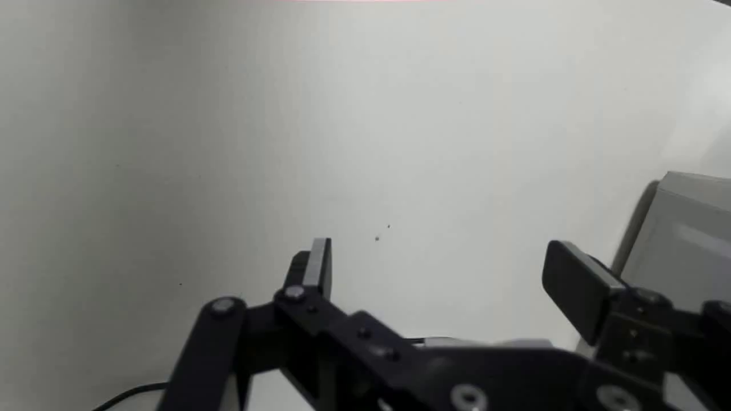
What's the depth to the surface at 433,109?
39.6 cm

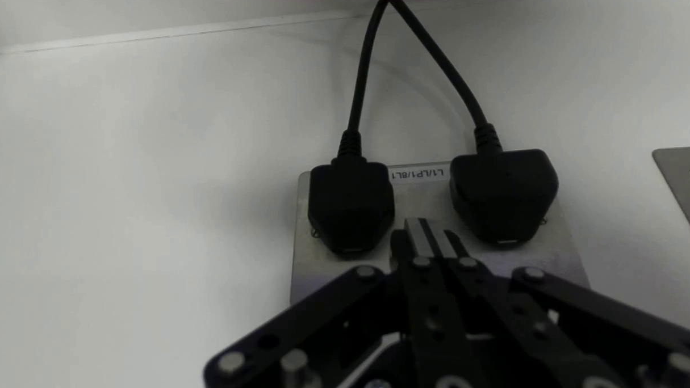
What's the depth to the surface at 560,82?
26.1 cm

